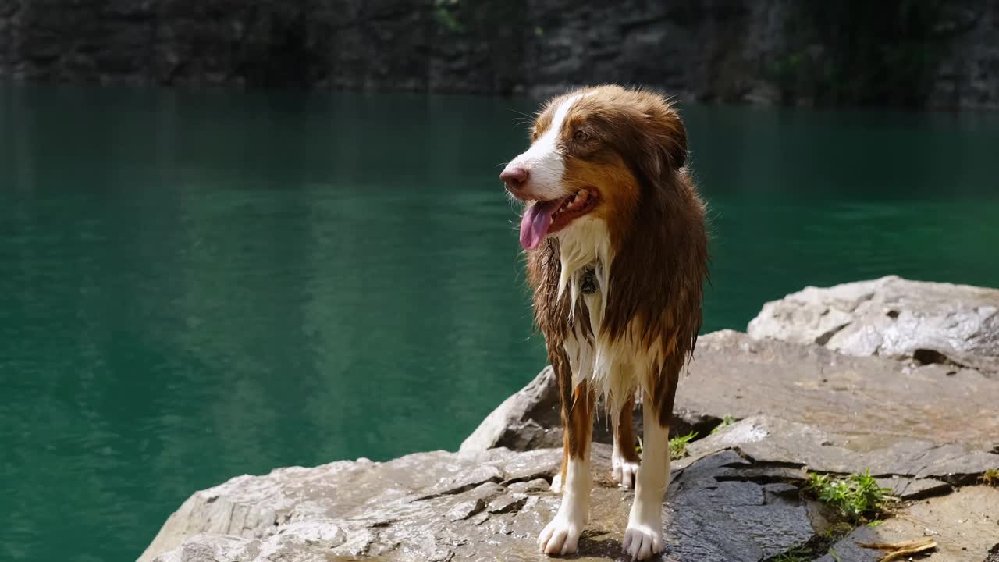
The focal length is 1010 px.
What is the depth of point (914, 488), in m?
3.541
